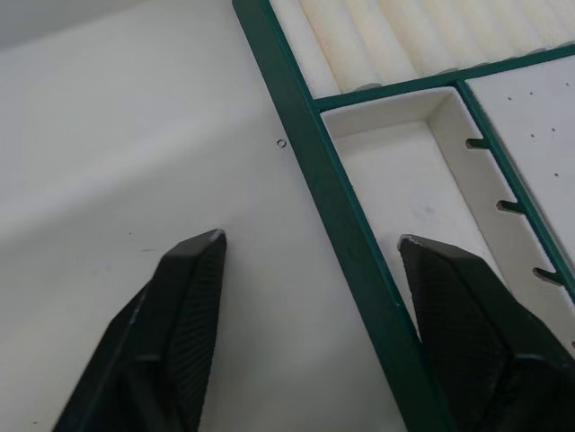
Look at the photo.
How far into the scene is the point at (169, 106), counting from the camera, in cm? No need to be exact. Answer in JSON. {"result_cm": 12}
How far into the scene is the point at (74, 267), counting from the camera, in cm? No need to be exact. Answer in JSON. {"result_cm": 10}
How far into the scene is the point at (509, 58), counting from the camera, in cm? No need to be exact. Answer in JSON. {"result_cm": 12}
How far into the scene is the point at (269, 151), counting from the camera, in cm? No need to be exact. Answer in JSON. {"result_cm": 12}
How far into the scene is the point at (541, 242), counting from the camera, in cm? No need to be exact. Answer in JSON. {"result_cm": 9}
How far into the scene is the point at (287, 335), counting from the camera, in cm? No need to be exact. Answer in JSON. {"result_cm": 10}
